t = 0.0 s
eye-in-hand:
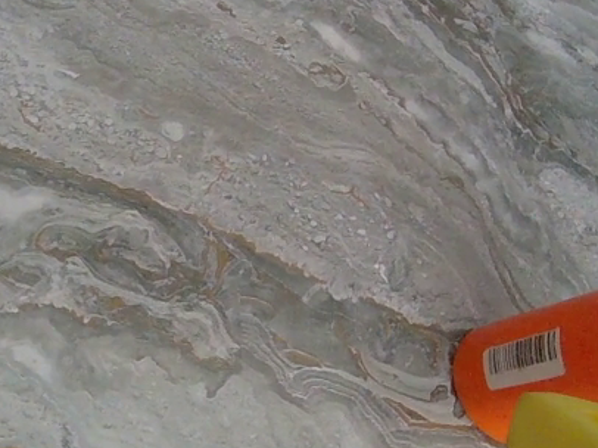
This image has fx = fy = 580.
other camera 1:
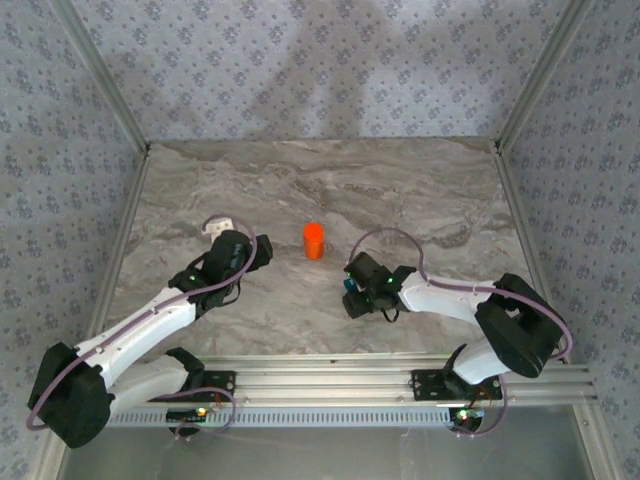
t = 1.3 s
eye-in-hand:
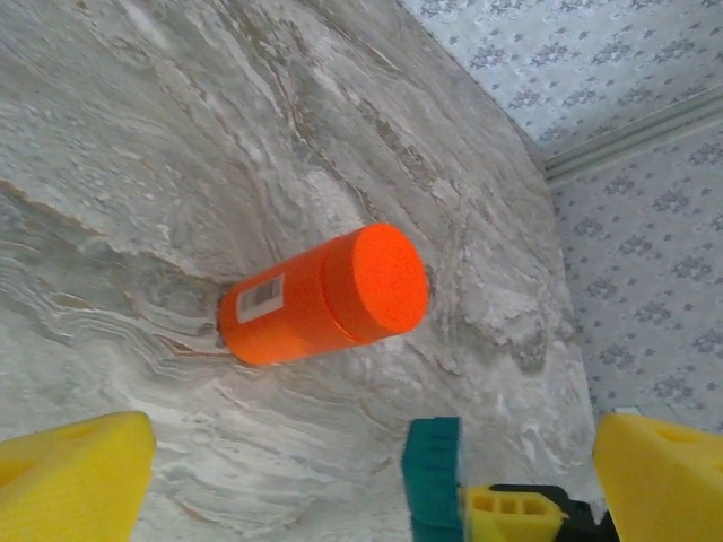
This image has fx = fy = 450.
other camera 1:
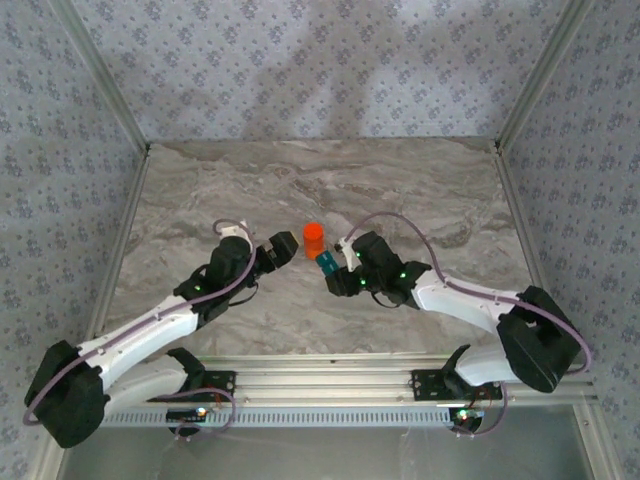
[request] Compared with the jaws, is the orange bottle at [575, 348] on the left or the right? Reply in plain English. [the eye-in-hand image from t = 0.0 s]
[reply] For alignment with the orange bottle at [575, 348], the direction of travel is right.
